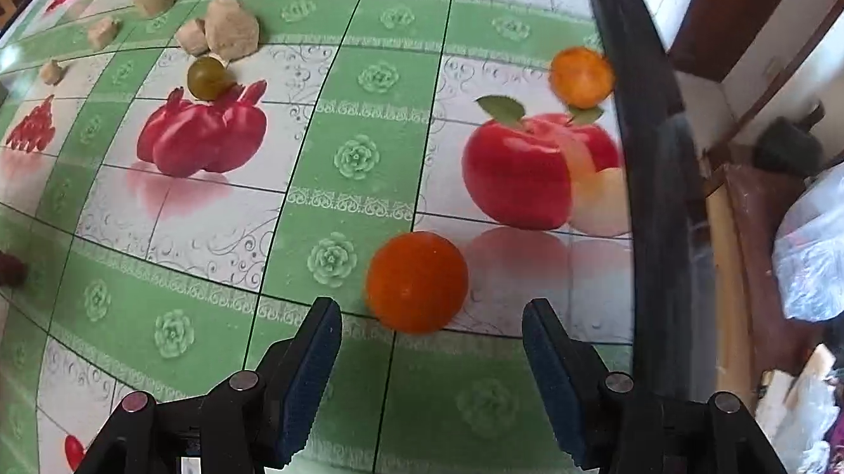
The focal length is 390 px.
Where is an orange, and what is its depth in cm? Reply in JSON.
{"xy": [417, 281], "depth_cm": 12.3}
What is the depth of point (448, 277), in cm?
12.4
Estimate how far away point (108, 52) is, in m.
0.214
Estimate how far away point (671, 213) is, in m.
0.157
